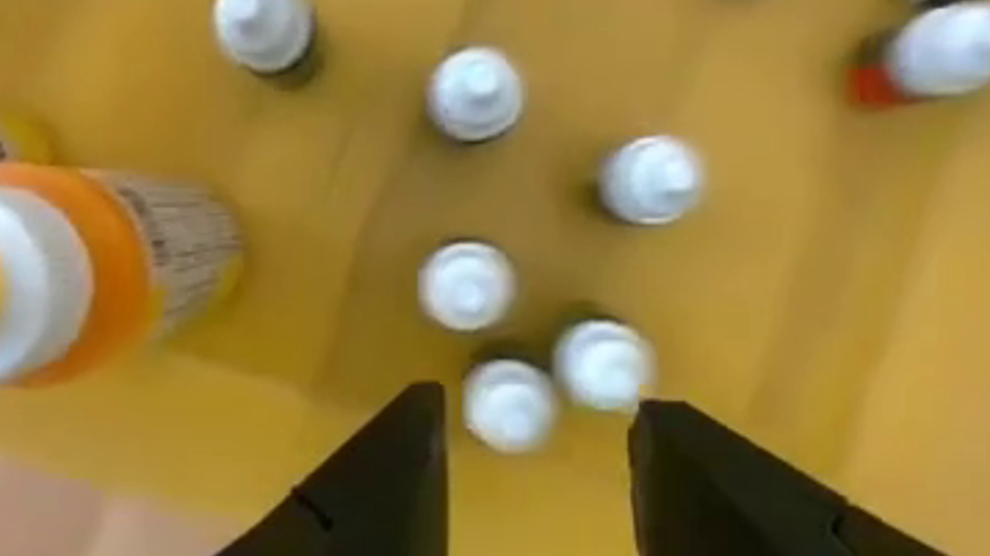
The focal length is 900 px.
If the robot turns its camera a little to the left, does the bottle at (x=40, y=266) move toward the middle of the view?
Yes.
Is the white cap at (x=471, y=95) the wrong answer to 'which is more to the right in this image, the white cap at (x=471, y=95) or the bottle at (x=40, y=266)?'
No.
